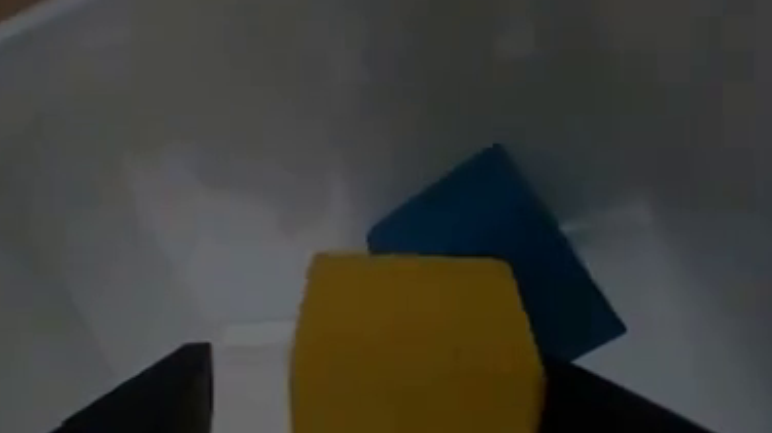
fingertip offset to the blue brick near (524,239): Right by 2.7 centimeters / up by 2.1 centimeters / forward by 0.9 centimeters.
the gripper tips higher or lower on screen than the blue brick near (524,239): Lower.
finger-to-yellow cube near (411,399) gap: 2.7 centimeters.
